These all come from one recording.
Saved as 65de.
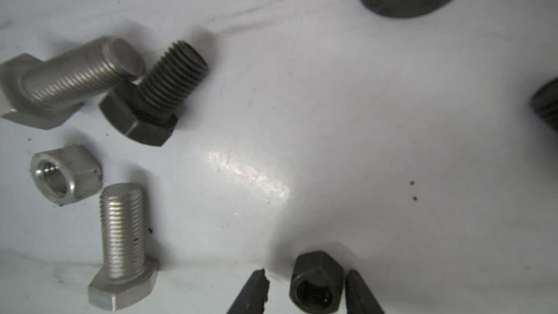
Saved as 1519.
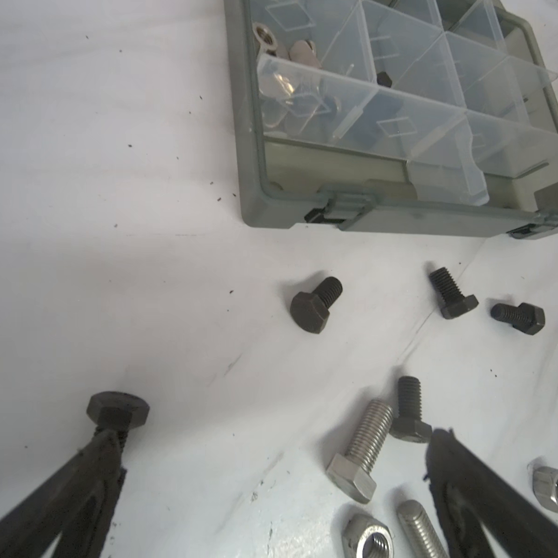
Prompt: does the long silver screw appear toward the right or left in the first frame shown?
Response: Left

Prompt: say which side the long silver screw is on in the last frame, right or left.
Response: Right

